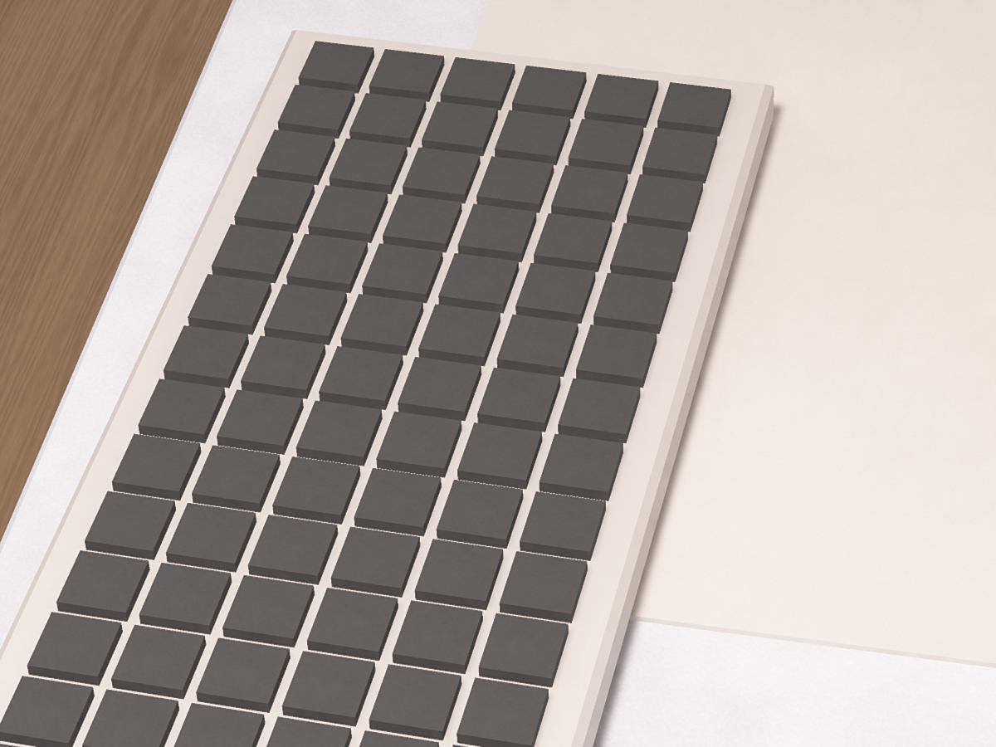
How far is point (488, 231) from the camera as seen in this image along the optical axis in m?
0.80

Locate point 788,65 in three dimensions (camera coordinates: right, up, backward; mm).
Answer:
(77, 82, -871)

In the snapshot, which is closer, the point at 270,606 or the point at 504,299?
the point at 270,606

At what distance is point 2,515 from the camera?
70.55 inches

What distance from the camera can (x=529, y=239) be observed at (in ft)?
2.63

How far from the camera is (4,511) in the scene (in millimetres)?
1794

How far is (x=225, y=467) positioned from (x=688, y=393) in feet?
0.36

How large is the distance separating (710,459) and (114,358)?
15.0 centimetres

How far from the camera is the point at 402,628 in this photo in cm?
70.3

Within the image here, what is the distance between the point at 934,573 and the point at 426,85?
20.0cm

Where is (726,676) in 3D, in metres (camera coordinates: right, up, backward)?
(0.050, -0.066, -0.714)

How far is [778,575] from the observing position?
28.89 inches

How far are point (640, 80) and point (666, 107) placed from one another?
0.043 feet

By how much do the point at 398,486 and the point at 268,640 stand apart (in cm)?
5.2

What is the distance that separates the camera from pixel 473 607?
2.331 ft

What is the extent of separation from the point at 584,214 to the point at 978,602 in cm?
14.7

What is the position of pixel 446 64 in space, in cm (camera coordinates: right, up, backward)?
(-1.4, 8.1, -85.4)

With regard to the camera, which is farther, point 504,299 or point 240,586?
point 504,299

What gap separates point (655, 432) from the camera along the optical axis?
74.9 cm

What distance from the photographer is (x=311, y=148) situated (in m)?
0.82
